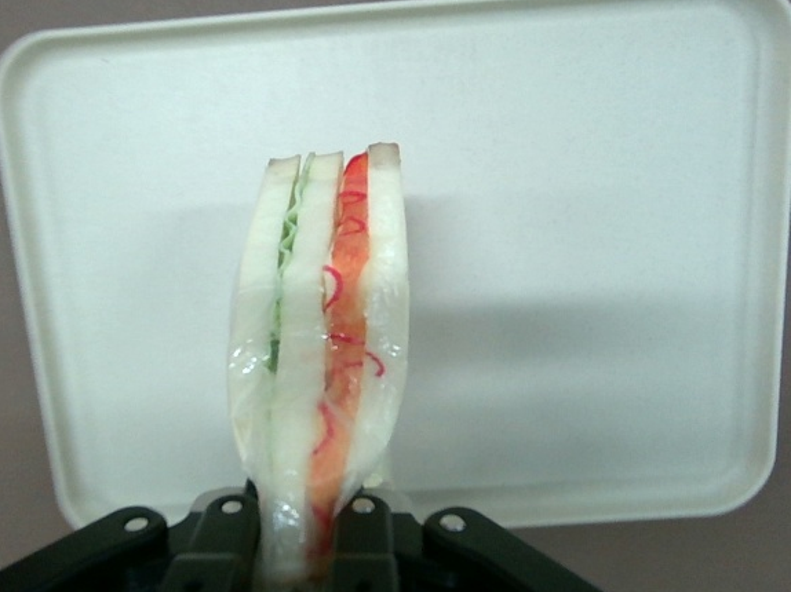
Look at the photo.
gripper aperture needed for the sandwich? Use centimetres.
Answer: 4.6 cm
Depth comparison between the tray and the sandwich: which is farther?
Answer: the tray
